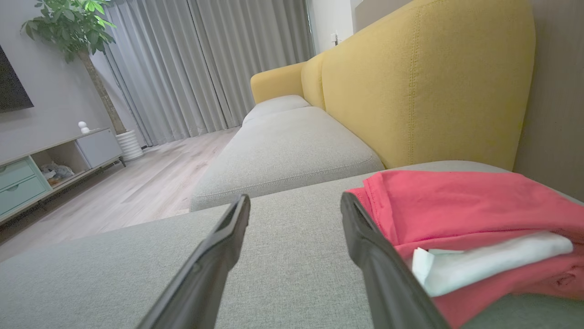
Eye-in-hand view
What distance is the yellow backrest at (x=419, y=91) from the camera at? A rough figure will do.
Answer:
Maybe 48 centimetres.
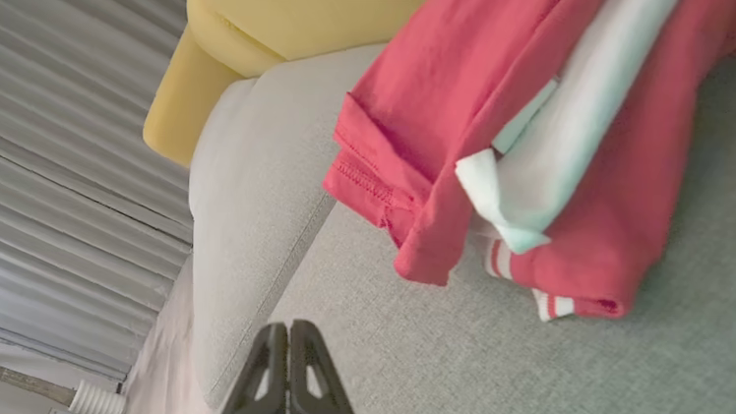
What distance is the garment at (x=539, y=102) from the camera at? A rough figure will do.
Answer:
Maybe 17 centimetres.
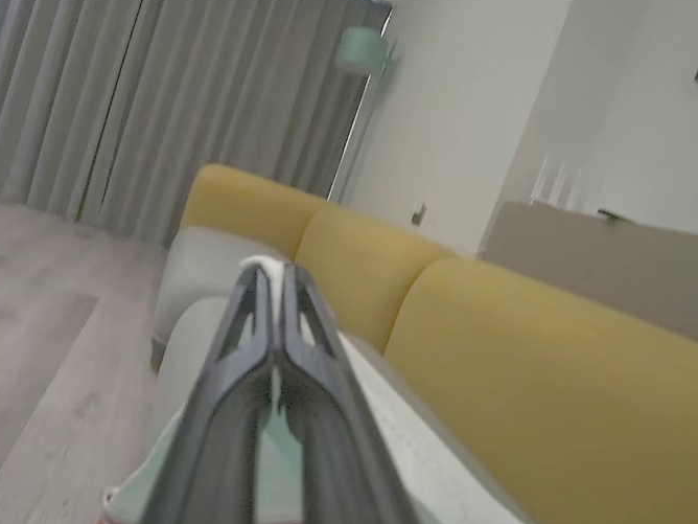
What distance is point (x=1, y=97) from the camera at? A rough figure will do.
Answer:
Maybe 278 centimetres.
